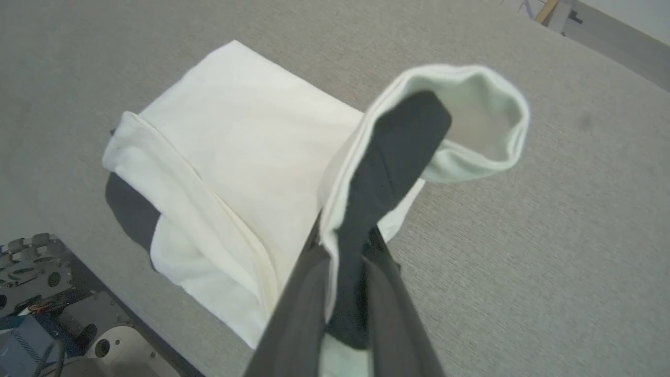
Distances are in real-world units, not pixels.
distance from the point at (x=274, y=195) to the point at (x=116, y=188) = 140mm
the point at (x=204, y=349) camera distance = 190mm
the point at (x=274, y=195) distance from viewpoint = 201mm
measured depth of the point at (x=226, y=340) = 191mm
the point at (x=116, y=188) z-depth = 216mm
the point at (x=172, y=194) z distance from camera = 198mm
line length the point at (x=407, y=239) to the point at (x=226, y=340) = 156mm
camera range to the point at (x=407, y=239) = 199mm
